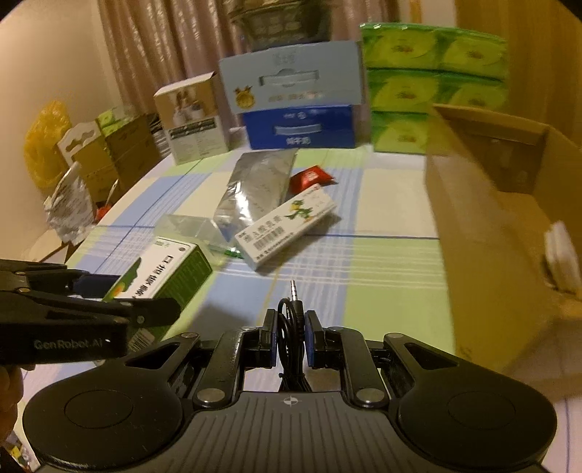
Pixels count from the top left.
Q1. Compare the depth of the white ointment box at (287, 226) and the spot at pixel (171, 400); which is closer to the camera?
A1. spot at pixel (171, 400)

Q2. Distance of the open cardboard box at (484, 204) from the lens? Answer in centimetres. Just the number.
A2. 14.3

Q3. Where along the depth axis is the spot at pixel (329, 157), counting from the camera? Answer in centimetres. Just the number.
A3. 48.8

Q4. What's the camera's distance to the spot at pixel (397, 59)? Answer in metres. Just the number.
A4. 0.348

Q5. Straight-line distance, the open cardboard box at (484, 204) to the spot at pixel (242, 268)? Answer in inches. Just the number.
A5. 9.9

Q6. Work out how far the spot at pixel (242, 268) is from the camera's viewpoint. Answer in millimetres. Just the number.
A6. 309

